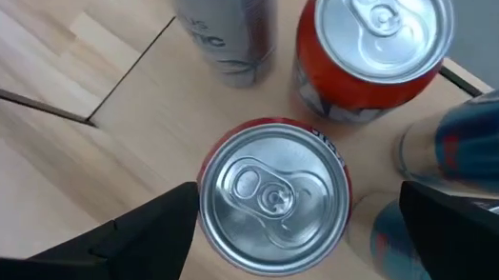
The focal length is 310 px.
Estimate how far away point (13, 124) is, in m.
0.286
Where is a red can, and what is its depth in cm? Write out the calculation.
Position in the image: (274, 180)
Edge pixels: (274, 118), (274, 275)
Size in the image = 275 - 118 = 157 px
Real size ≈ 5.8 cm
Distance from the camera = focal length × real size / size in the image = 310 × 5.8 / 157 = 11.5 cm
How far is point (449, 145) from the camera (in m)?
0.159
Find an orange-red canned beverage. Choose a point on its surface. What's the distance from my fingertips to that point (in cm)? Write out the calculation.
Where the fingertips would meet: at (304, 192), depth ≈ 10.9 cm
Orange-red canned beverage: at (376, 25), depth ≈ 12.1 cm
Forward = object depth - fingertip depth = 12.1 - 10.9 = 1.2 cm
Right of the fingertips ≈ 3.0 cm
Down from the fingertips ≈ -6.3 cm
Total distance = √(forward² + right² + down²) = √(1.2² + 3.0² + (-6.3)²) = 7.1 cm
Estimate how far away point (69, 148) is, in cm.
28.3
